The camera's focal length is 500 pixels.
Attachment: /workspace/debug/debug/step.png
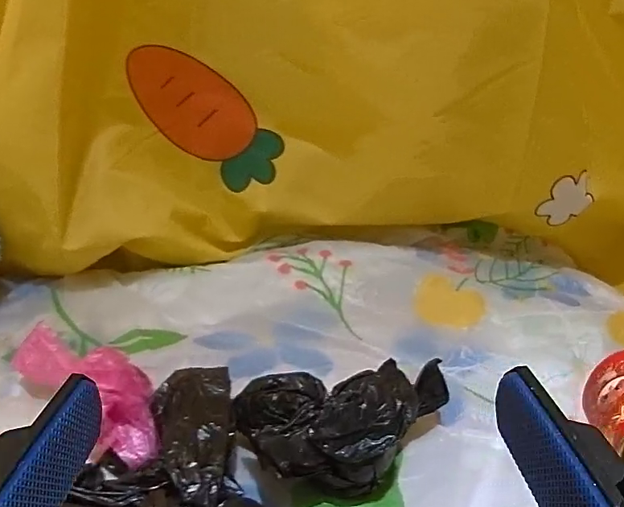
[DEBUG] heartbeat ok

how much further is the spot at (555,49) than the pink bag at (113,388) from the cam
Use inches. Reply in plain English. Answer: That's about 4.0 inches.
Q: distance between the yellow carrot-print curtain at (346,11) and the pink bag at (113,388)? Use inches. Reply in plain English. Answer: It's about 12.4 inches.
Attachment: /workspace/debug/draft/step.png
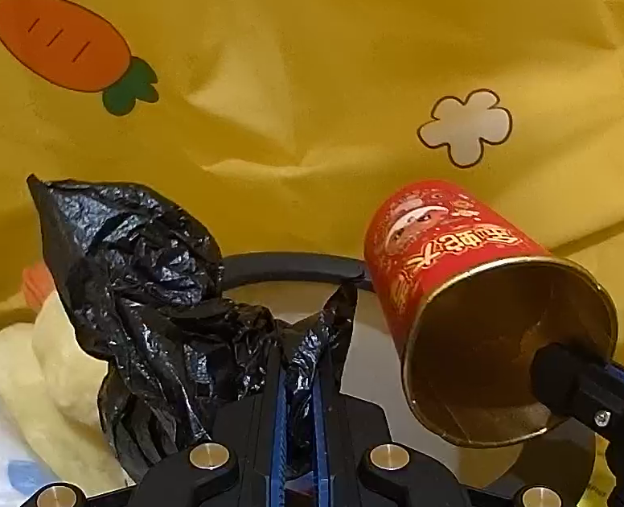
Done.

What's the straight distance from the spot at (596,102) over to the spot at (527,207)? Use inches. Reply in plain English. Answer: Around 3.7 inches, point to point.
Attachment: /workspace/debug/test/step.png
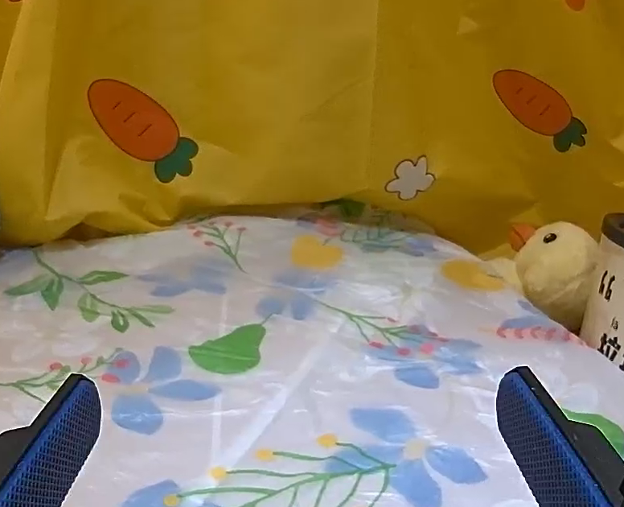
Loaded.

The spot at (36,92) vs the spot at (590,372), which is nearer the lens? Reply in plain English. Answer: The spot at (590,372) is nearer the lens.
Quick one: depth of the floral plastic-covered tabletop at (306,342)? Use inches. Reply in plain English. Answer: About 16.5 inches.
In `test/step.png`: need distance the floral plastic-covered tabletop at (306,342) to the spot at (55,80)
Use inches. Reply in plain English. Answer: Around 14.9 inches.
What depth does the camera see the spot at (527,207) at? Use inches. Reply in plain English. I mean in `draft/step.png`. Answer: About 12.8 inches.
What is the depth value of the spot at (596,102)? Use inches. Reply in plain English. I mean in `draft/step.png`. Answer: That's 11.6 inches.
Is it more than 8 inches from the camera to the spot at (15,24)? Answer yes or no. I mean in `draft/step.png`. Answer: Yes
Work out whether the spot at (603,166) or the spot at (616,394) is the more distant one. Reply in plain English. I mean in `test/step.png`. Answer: The spot at (603,166) is deeper.
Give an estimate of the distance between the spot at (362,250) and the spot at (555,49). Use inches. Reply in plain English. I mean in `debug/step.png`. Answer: Close to 9.6 inches.
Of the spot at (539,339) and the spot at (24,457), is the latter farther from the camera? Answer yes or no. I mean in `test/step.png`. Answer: No
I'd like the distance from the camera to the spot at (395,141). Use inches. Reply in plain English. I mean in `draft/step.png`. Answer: Close to 13.1 inches.
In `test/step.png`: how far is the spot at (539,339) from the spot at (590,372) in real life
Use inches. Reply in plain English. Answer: Roughly 2.6 inches in a straight line.
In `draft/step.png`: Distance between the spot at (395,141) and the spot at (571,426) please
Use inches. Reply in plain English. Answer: 8.8 inches
